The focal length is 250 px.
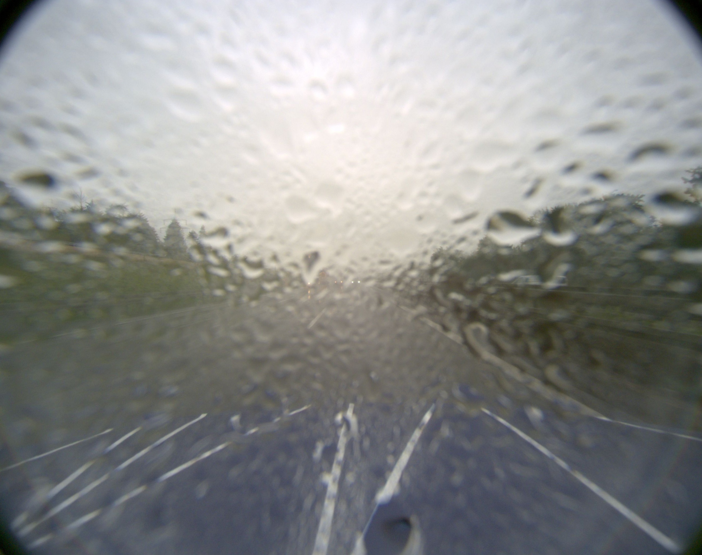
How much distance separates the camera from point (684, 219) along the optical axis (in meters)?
22.0

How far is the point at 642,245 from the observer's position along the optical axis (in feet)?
80.4

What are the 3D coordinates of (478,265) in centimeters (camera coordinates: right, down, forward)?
(3089, -355, 6033)

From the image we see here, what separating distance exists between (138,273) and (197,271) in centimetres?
840

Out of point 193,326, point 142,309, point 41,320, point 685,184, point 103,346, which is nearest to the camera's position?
point 103,346

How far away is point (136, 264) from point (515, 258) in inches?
2177

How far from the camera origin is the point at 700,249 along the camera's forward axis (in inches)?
803

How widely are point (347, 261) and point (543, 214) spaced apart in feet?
157

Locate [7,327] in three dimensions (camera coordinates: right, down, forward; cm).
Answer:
(-1202, 165, 860)

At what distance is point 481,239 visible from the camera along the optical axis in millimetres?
56703

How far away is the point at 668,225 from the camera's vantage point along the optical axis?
23014mm

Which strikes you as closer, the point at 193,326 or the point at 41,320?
the point at 193,326

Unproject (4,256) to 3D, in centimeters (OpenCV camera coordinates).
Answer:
(-2002, -136, 1420)

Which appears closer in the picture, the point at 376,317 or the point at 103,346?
the point at 103,346

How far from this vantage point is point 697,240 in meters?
21.1

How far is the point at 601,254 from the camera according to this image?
99.0 ft

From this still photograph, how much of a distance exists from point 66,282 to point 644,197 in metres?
53.9

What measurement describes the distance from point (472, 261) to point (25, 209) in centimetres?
12355

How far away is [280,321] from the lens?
32.4 ft

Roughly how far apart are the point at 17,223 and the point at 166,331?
8883 cm

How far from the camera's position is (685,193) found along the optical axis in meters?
22.6

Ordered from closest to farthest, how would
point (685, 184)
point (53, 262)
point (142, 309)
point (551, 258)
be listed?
point (142, 309) < point (53, 262) < point (685, 184) < point (551, 258)

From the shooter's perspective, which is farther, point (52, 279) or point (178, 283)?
point (178, 283)
